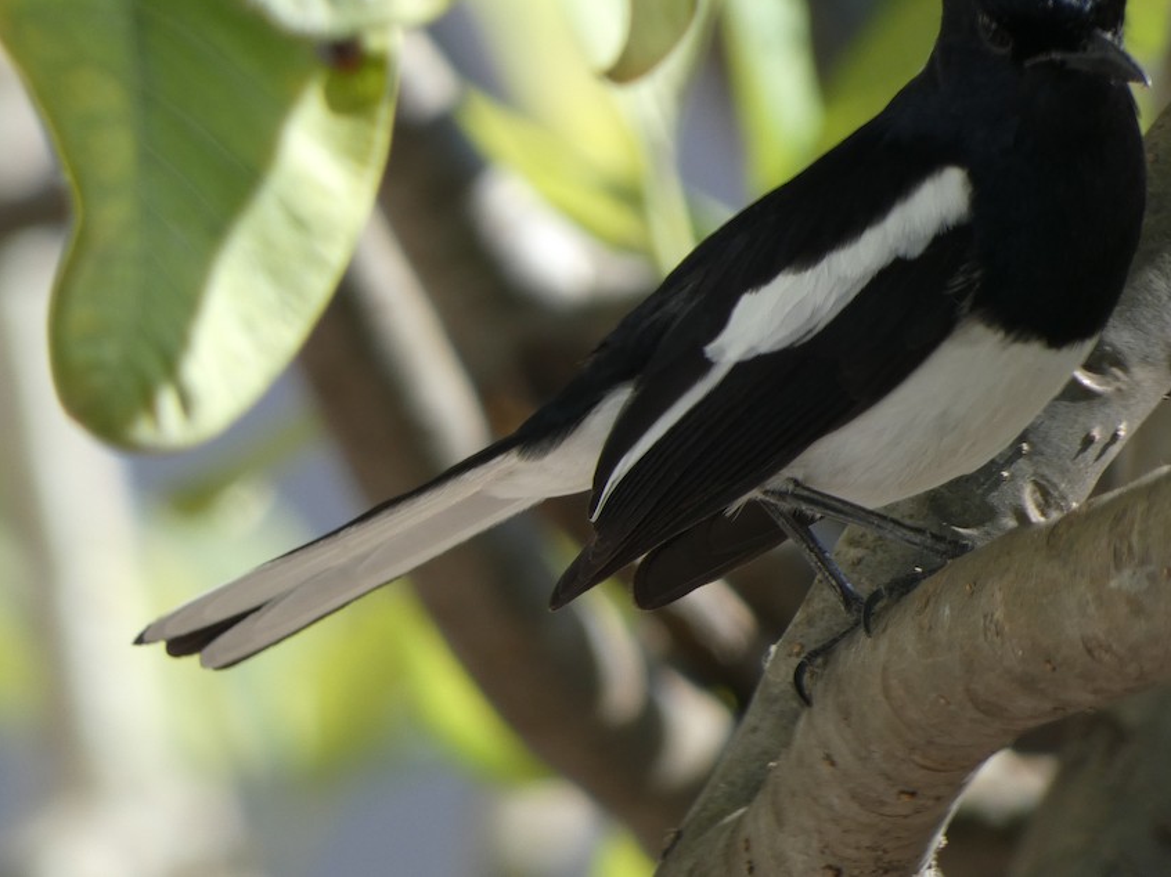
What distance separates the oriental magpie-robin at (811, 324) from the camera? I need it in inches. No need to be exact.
It's roughly 19 inches from the lens.
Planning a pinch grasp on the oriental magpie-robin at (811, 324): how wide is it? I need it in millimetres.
Around 63 millimetres, I'd say.
